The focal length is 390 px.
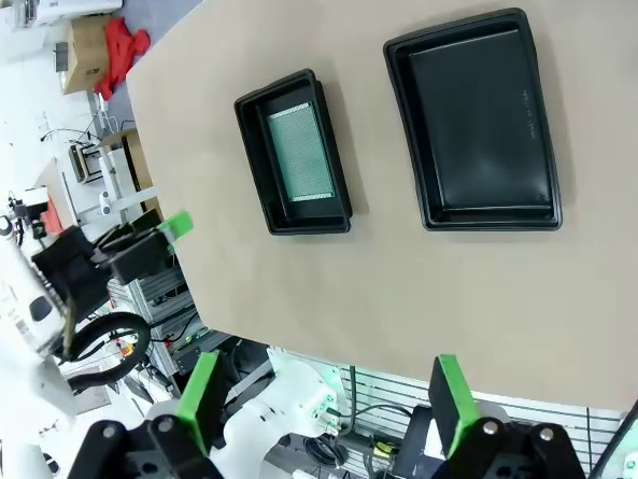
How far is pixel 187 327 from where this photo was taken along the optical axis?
84.55 inches

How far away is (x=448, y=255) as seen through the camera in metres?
0.401

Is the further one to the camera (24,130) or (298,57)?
(24,130)

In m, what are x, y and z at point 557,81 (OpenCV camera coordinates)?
(0.204, -0.138, 0.266)

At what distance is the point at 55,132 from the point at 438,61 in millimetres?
3339

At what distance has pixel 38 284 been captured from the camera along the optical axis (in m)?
0.270

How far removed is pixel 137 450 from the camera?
0.276ft

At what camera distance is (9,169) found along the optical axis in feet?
7.633

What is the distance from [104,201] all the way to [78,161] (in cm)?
166.9

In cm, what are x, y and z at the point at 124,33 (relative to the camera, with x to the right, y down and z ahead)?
(-132.8, -142.0, 213.7)

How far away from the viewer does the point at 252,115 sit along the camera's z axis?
1.620 ft

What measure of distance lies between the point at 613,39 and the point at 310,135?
1.156 feet

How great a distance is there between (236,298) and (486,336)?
46.5 cm

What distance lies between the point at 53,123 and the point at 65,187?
75.60 inches

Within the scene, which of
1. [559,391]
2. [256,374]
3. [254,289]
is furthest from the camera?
[256,374]

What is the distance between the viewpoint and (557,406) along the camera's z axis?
1.626ft

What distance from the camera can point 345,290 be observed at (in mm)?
518

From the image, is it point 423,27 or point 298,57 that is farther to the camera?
point 298,57

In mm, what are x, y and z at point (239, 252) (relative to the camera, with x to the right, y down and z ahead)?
(-136, 22, 647)

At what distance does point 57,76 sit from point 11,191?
1056 millimetres

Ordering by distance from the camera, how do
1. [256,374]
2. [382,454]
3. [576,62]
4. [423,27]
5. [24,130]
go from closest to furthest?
1. [576,62]
2. [423,27]
3. [382,454]
4. [256,374]
5. [24,130]

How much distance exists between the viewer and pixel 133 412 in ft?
8.658

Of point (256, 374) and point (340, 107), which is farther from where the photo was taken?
point (256, 374)
